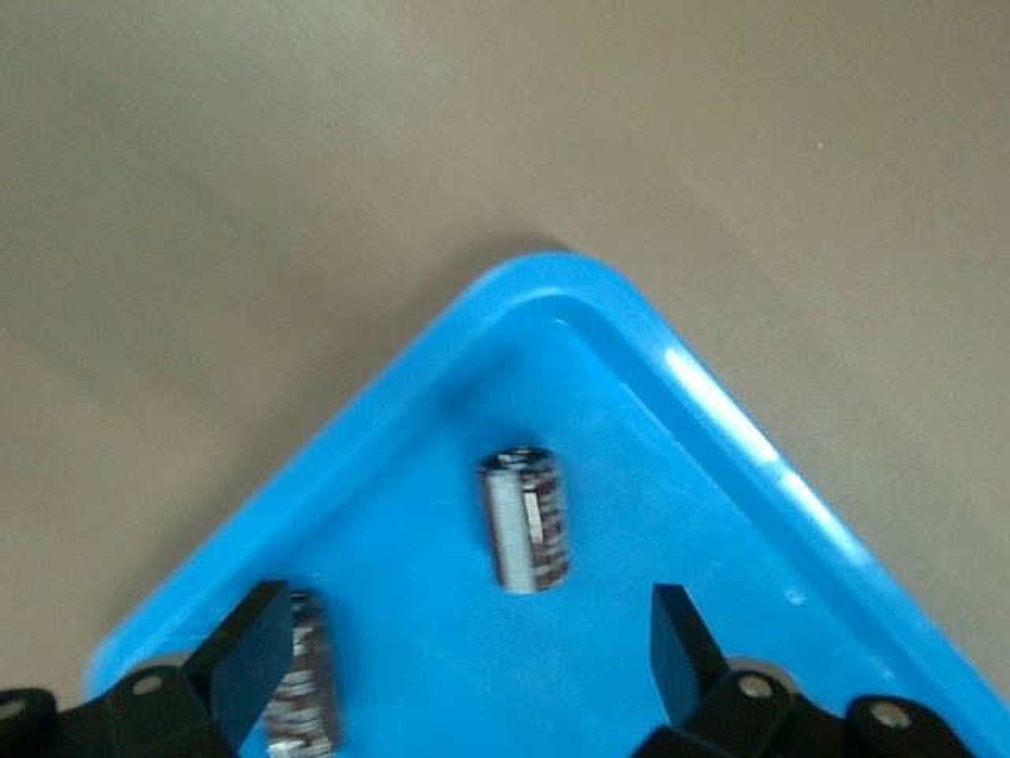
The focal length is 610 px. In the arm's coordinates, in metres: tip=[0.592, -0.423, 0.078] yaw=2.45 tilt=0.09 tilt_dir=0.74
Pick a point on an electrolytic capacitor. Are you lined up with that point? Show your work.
Electrolytic capacitor: pixel (524, 518)
Where the gripper would land: (483, 529)
Offset right in the image ~ 0.015 m
Offset up in the image ~ 0.004 m
Image right, in the arm's axes = (cos(yaw), sin(yaw)) = (cos(2.45), sin(2.45)) = (-0.770, 0.638)
Image up, in the arm's axes = (-sin(yaw), cos(yaw)) = (-0.638, -0.770)
Move = offset right * image right + offset up * image up = 0.015 * (-0.770, 0.638) + 0.004 * (-0.638, -0.770) = (-0.014, 0.006) m
New position = tip + move = (0.592, -0.423) + (-0.014, 0.006) = (0.578, -0.417) m
Distance to move = sqrt((-0.014)**2 + 0.006**2) = 0.015 m
Lined up (within 0.02 m)? 0.015 < 0.02, so yes
